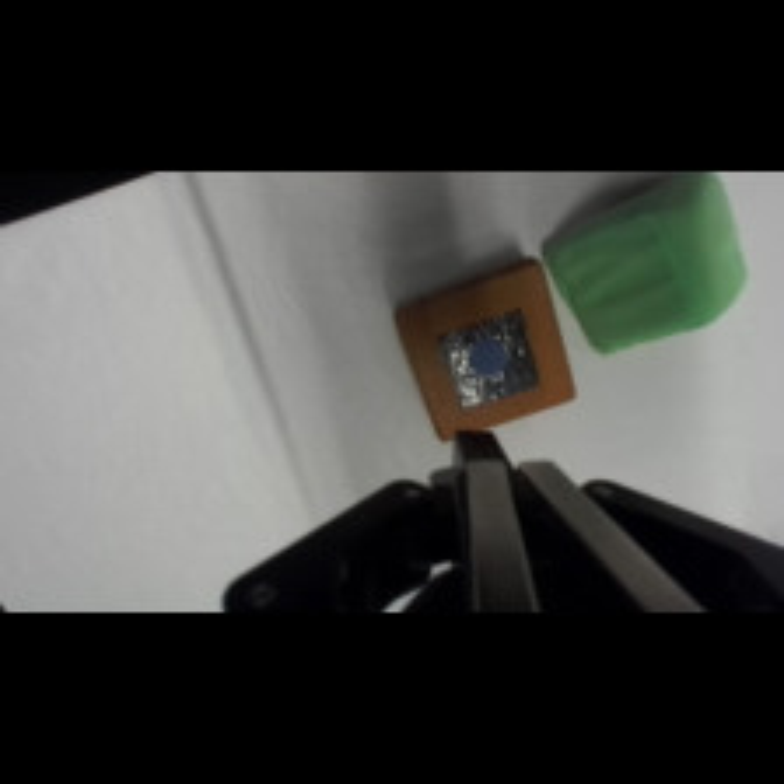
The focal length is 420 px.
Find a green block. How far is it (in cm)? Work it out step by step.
Position in the image: (666, 264)
Opposite edges: (624, 204), (687, 329)
Apparent size = √((687 - 624)² + (329 - 204)²) = 140 px
Physical size ≈ 7.9 cm
Distance = focal length · physical size / apparent size = 420 · 7.9 / 140 = 23.7 cm
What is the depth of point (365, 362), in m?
0.293
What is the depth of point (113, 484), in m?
0.325
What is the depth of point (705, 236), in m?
0.224
